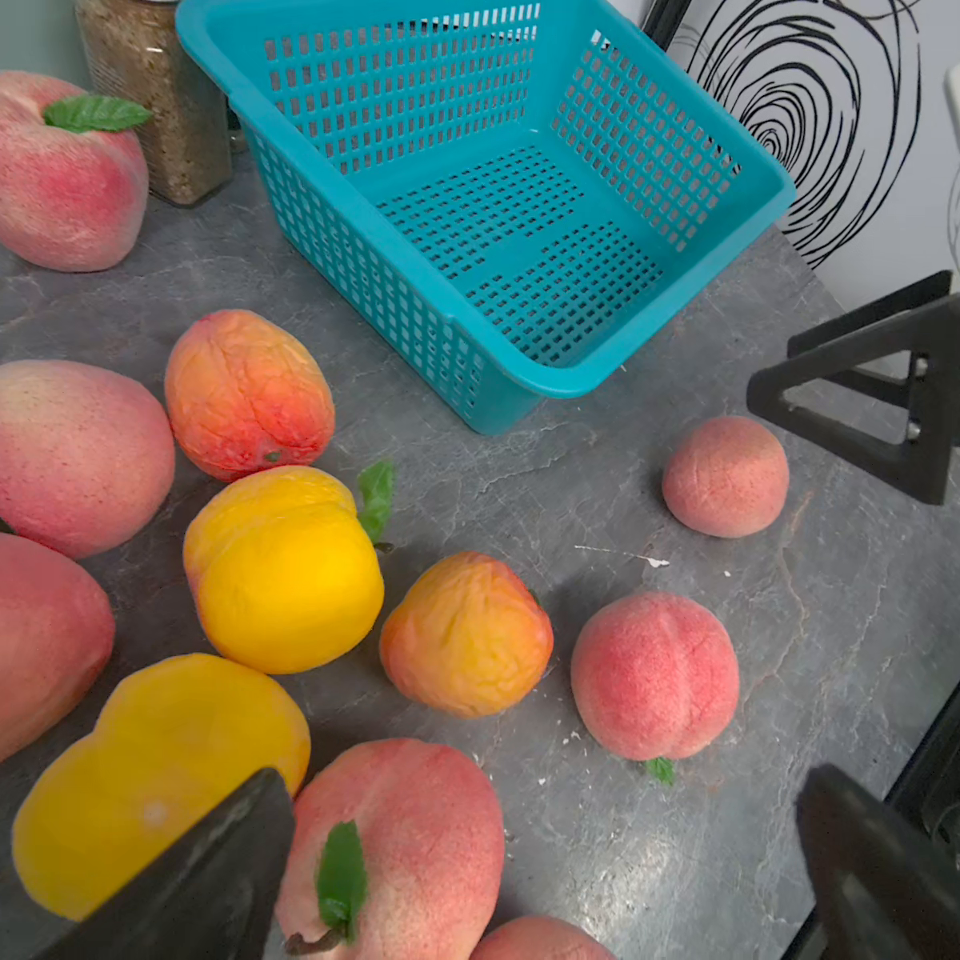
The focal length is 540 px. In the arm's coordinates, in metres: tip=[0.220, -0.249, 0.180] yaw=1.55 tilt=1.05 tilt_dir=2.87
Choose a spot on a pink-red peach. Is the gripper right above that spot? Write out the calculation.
Pink-red peach: pixel (394, 838)
Spot straight below the gripper: (419, 803)
Error right in the picture ~ -0.007 m
Error up in the picture ~ -0.009 m
Picture right, in the arm's axes = (cos(yaw), sin(yaw)) = (cos(1.55), sin(1.55)) = (0.021, 1.000)
Picture up, in the arm's axes = (-sin(yaw), cos(yaw)) = (-1.000, 0.021)
Move = error right * picture right + error up * picture up = -0.007 * (0.021, 1.000) + (-0.009) * (-1.000, 0.021) = (0.009, -0.007) m
Goal = tip + move = (0.220, -0.249) + (0.009, -0.007) = (0.229, -0.256) m
Length of the move = sqrt(0.009**2 + (-0.007)**2) = 0.011 m
Lined up (within 0.02 m)? 0.011 < 0.02, so yes
